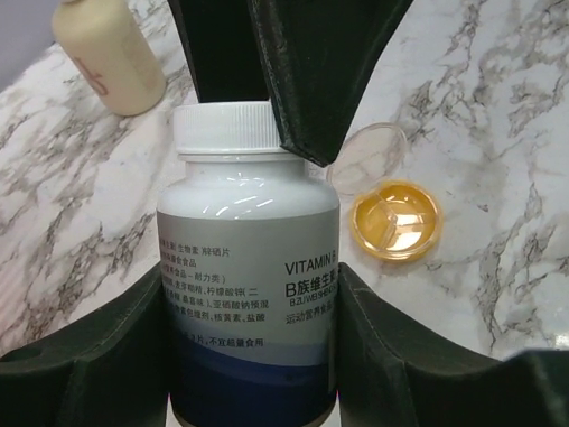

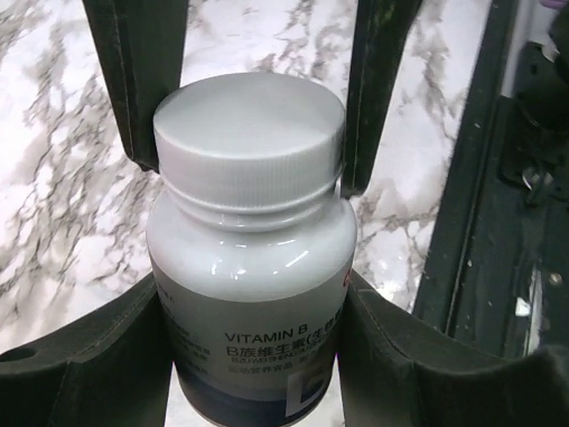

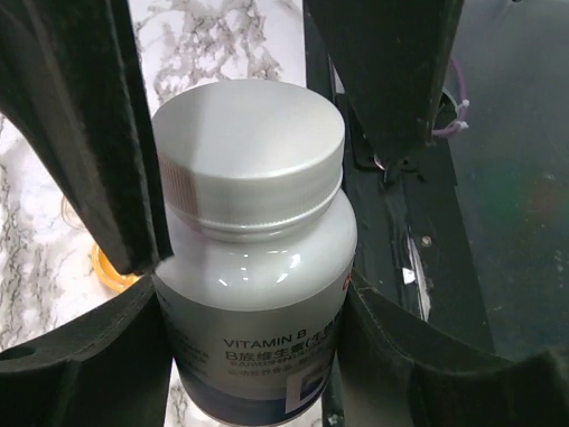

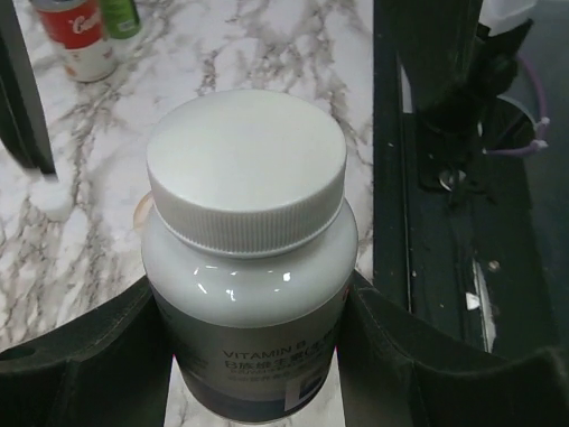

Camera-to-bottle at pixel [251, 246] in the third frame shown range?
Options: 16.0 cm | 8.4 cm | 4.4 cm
8.4 cm
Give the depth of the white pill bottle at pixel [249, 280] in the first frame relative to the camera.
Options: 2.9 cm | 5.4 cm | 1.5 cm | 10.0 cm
10.0 cm
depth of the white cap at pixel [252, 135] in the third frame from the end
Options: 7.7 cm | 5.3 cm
7.7 cm
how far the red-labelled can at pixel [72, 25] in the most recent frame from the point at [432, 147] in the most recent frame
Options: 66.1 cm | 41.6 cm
41.6 cm
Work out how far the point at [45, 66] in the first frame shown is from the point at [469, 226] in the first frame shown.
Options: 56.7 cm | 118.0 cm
56.7 cm
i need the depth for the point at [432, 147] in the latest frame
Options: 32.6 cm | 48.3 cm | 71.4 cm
48.3 cm
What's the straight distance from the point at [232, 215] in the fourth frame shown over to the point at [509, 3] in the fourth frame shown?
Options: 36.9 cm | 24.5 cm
36.9 cm
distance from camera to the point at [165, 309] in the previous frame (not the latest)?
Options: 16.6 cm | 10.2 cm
10.2 cm
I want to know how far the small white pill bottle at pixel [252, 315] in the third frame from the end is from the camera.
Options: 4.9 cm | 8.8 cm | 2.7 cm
8.8 cm
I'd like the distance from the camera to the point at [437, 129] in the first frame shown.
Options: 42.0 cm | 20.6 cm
42.0 cm
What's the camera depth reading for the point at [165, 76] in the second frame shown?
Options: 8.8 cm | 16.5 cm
8.8 cm
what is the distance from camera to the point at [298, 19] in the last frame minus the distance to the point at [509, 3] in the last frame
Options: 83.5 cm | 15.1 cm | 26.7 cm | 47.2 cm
26.7 cm
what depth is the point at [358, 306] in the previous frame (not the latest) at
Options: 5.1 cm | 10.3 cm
10.3 cm
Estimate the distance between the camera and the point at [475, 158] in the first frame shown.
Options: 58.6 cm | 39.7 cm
39.7 cm
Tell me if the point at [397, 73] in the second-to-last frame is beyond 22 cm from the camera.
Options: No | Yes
No
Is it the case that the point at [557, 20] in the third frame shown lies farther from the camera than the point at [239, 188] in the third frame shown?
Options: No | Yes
Yes
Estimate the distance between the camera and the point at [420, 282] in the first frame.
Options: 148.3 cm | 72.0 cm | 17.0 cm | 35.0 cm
35.0 cm
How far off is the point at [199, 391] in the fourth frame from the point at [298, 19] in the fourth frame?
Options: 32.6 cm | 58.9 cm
58.9 cm
